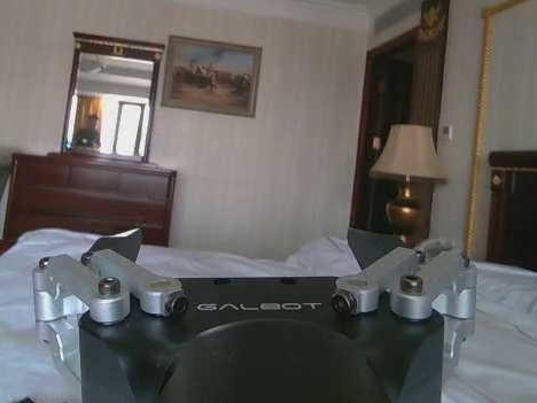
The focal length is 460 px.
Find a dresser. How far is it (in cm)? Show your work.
Position in the image: (77, 192)
Edge pixels: (9, 195), (171, 201)
Apparent size = √((171 − 9)² + (201 − 195)²) = 162 px
True size ≈ 111.0 cm
Distance from the camera = focal length × true size ÷ apparent size = 460 × 111.0 ÷ 162 = 315.2 cm
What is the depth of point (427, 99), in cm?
290.1
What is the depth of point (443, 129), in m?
2.722
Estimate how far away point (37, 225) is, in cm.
312.2
